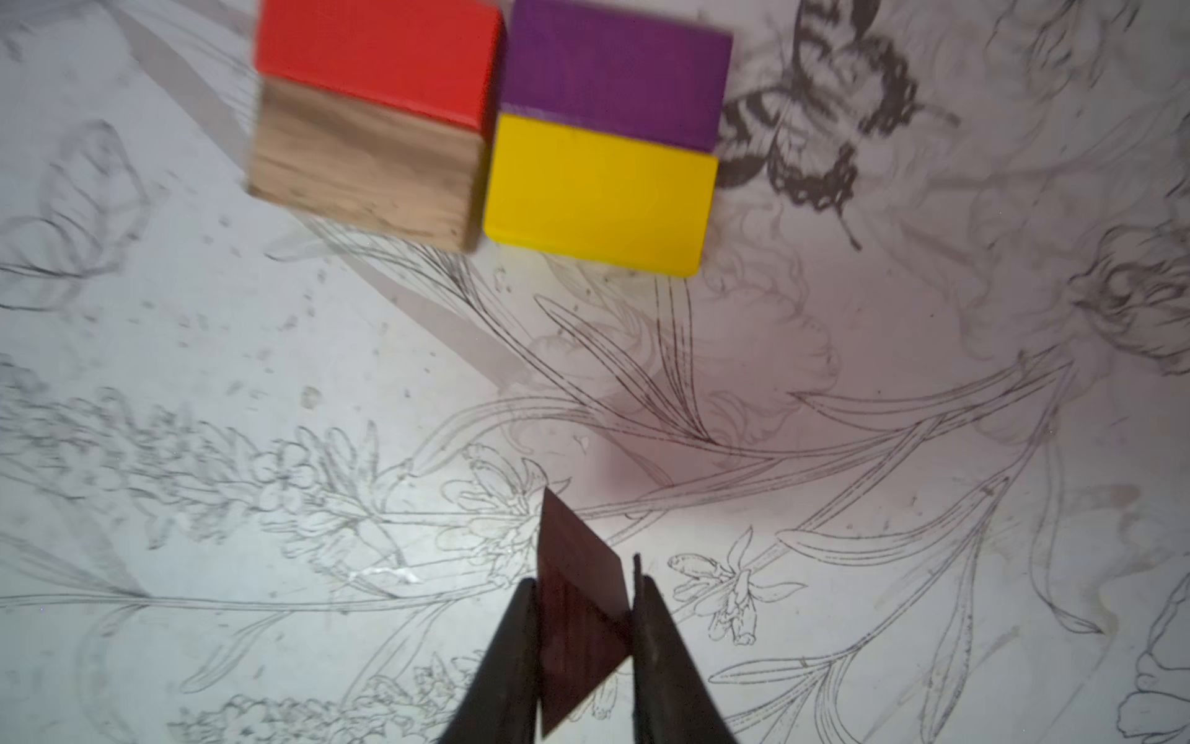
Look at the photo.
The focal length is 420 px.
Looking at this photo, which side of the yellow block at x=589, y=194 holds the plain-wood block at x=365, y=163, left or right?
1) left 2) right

1

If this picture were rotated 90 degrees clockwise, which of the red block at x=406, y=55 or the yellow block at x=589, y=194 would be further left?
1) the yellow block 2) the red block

1

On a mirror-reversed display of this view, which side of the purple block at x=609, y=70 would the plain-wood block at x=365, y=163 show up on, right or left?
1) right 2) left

1

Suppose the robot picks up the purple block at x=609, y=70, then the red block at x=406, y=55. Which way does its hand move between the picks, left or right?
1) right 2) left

2

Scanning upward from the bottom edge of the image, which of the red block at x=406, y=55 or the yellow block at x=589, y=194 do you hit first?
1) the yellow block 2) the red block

1

